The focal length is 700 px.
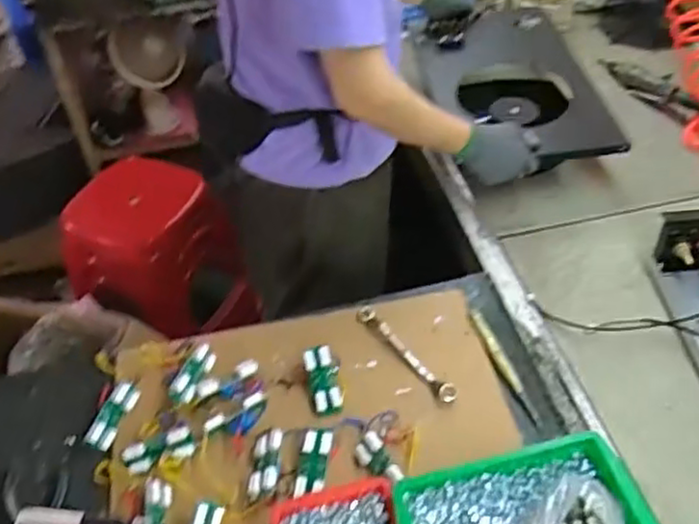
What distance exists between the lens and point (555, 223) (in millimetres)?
1126

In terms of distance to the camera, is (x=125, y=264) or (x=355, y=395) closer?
(x=355, y=395)

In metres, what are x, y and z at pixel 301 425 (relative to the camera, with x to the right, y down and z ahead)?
(-0.059, 0.202, 0.862)

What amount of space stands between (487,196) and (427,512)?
1.993 ft

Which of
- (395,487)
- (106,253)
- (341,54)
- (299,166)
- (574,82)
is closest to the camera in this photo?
(395,487)

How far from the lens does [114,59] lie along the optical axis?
1.971m

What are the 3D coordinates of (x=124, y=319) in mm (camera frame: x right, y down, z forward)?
(-448, 114, 1387)

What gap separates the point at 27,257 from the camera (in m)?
2.012

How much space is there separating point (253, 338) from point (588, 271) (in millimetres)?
511

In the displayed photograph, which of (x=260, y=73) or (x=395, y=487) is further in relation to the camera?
(x=260, y=73)

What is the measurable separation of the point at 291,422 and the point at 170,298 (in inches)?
34.78

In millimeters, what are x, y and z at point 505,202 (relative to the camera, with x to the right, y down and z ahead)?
(264, -100, 1174)

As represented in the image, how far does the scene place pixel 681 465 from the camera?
0.820 m

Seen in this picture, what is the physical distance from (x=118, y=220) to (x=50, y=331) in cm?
36.6

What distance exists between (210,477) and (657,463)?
1.741 feet

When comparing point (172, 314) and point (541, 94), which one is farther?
point (172, 314)

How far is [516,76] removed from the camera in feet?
4.276

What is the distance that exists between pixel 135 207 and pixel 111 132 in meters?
0.511

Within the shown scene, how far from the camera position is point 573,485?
2.379 ft

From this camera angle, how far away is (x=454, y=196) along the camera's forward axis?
3.907ft

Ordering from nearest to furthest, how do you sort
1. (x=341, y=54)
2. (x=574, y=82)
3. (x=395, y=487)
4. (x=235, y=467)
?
(x=395, y=487) < (x=235, y=467) < (x=341, y=54) < (x=574, y=82)

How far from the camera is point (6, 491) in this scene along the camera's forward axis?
2.672 feet

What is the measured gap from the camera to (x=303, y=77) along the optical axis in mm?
960
